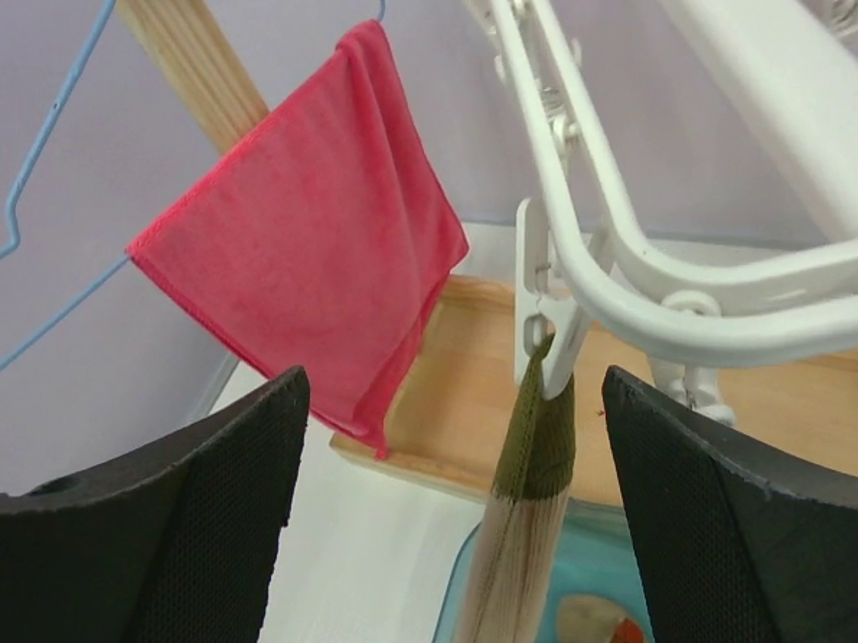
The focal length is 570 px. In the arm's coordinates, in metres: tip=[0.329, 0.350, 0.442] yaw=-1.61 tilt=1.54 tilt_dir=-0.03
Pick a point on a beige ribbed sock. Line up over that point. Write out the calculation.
Beige ribbed sock: at (527, 505)
Going straight down, the gripper lands at: (587, 621)
Error right in the image ≈ 0.011 m (measured in the arm's xy plane; from this camera angle, the point appears left of the landing spot)
Error up in the image ≈ -0.021 m (measured in the arm's xy plane; from this camera angle, the point appears above the landing spot)
Image right, in the arm's axes = (cos(yaw), sin(yaw)) = (cos(-1.61), sin(-1.61)) = (-0.039, -0.999)
Image up, in the arm's axes = (-sin(yaw), cos(yaw)) = (0.999, -0.039)
Move = error right * image right + error up * image up = 0.011 * (-0.039, -0.999) + (-0.021) * (0.999, -0.039) = (-0.021, -0.010) m
Target = tip + move = (0.329, 0.350) + (-0.021, -0.010) = (0.308, 0.340) m
Length of the move = sqrt((-0.021)^2 + (-0.010)^2) = 0.023 m
Lined up already (within 0.02 m)? 0.023 >= 0.02, so no
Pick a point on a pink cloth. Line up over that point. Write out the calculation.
Pink cloth: at (312, 250)
Going straight down, the gripper lands at: (587, 621)
Error right in the image ≈ -0.162 m
Error up in the image ≈ 0.234 m
Image right, in the arm's axes = (cos(yaw), sin(yaw)) = (cos(-1.61), sin(-1.61)) = (-0.039, -0.999)
Image up, in the arm's axes = (-sin(yaw), cos(yaw)) = (0.999, -0.039)
Move = error right * image right + error up * image up = -0.162 * (-0.039, -0.999) + 0.234 * (0.999, -0.039) = (0.240, 0.153) m
Target = tip + move = (0.329, 0.350) + (0.240, 0.153) = (0.569, 0.503) m
Length of the move = sqrt(0.240^2 + 0.153^2) = 0.285 m
Lined up already (within 0.02 m)? 0.285 >= 0.02, so no
